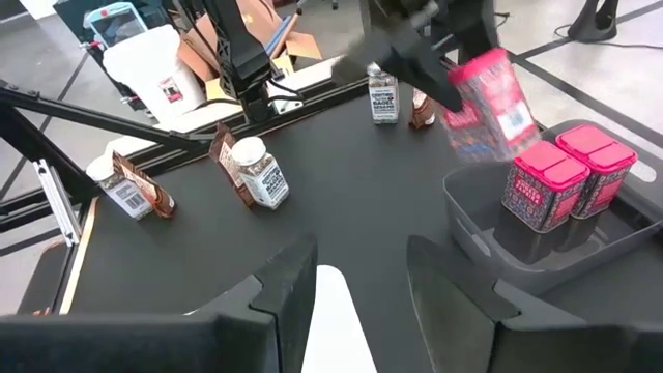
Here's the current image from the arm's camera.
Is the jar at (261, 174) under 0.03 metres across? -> no
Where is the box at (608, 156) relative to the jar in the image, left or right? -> right
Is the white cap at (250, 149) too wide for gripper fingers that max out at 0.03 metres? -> yes
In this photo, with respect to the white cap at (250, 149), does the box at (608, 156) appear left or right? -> right
